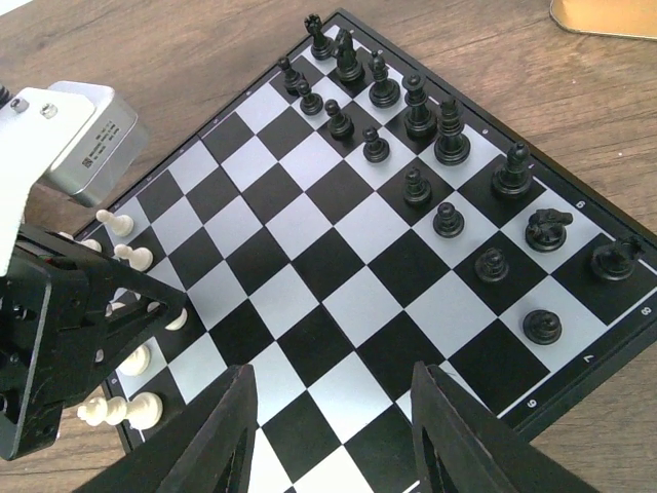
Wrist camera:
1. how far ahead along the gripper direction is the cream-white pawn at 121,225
0.184 m.
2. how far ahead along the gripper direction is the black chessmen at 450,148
0.145 m.
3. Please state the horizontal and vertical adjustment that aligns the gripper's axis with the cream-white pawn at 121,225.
0.147 m to the left; 0.033 m down.
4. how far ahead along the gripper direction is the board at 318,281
0.123 m.
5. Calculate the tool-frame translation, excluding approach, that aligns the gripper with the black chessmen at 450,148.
0.062 m to the right; 0.029 m up.
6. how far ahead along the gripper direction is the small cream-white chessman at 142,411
0.086 m.
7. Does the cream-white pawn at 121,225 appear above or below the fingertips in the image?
Above.
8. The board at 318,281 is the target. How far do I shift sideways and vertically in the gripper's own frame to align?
0.008 m to the left; 0.041 m down.
